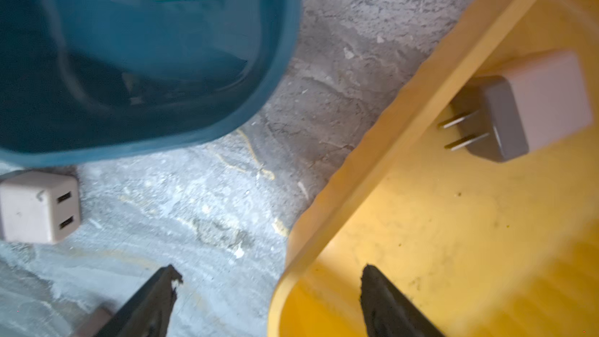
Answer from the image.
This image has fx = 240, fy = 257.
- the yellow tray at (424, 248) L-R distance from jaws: 10.2 cm to the right.
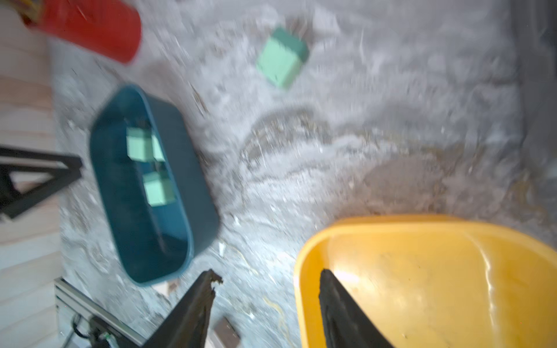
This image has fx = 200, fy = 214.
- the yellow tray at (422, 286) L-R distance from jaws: 14.4 cm to the right.
